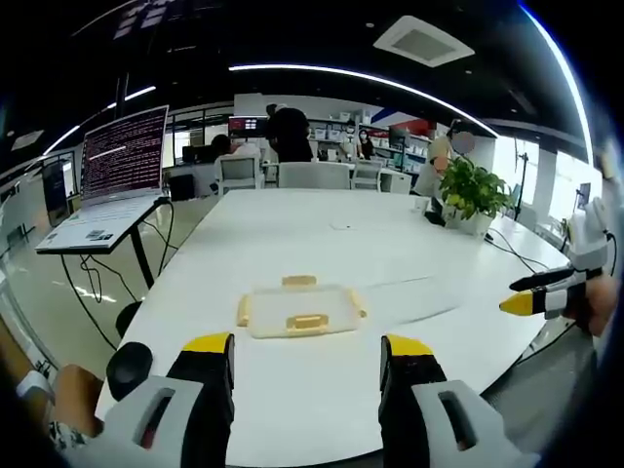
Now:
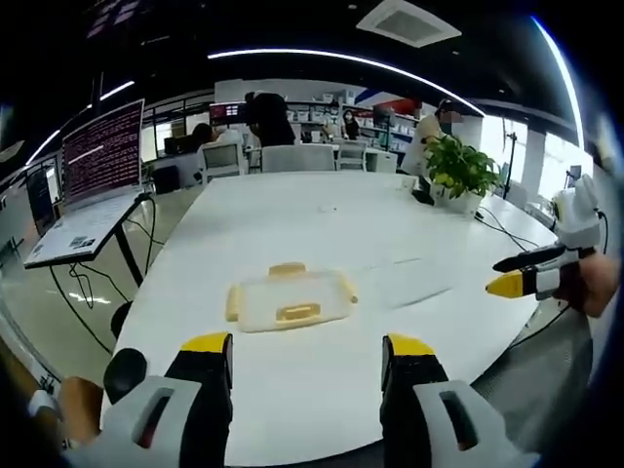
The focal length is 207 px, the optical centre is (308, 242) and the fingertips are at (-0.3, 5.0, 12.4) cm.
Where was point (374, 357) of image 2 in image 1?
[374, 361]
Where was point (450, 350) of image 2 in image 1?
[458, 363]
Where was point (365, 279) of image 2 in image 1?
[374, 295]
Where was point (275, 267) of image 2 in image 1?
[287, 278]
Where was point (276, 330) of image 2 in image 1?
[285, 337]
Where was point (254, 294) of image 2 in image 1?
[265, 302]
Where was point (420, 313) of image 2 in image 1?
[428, 328]
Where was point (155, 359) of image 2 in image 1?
[160, 355]
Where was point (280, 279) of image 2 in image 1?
[291, 290]
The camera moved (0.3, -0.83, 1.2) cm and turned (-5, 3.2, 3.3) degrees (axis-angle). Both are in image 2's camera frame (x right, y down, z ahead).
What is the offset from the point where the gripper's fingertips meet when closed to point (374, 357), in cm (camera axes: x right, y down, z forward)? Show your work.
In image 1: (374, 361)
Lens distortion: too large to triangulate
Depth by eye ≈ 23.0 cm
Right of the camera ≈ 8.7 cm
Down from the camera ≈ 15.1 cm
From the fingertips = (right, down, depth) - fingertips = (8.7, 15.1, 23.0) - (-0.3, 5.0, 12.4) = (9.0, 10.1, 10.6) cm
Between the fingers? no
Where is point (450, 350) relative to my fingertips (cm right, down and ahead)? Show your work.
In image 1: (458, 363)
Lens distortion: too large to triangulate
Depth by eye ≈ 22.0 cm
Right of the camera ≈ 21.2 cm
Down from the camera ≈ 16.1 cm
From the fingertips = (right, down, depth) - fingertips = (21.2, 16.1, 22.0) - (-0.3, 5.0, 12.4) = (21.5, 11.1, 9.6) cm
Between the fingers? no
